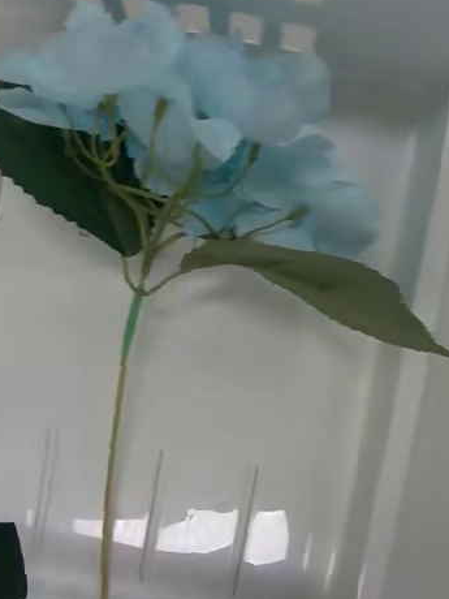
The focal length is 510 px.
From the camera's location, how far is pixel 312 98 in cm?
20.1

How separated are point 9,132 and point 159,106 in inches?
3.20

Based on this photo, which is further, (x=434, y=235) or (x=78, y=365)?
(x=78, y=365)

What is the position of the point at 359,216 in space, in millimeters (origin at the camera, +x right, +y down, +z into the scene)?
(55, -34, 203)

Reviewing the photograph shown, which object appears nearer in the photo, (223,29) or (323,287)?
(323,287)

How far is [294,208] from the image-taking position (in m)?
0.209

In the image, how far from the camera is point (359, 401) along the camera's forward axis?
0.893 feet

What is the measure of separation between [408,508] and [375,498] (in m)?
0.037

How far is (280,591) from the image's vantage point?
28.0 centimetres

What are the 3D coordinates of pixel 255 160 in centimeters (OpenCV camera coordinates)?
(1.3, -5.7, 20.6)

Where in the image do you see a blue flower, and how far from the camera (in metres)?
(189, 113), 0.187 metres

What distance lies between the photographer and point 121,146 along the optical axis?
22.2 centimetres

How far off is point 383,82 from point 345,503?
0.221m

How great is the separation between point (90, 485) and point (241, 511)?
0.082 m

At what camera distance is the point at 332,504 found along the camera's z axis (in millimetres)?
276

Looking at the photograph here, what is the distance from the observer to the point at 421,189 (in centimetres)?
25.2

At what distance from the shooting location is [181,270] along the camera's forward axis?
0.229 meters

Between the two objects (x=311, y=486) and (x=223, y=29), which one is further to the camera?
(x=311, y=486)
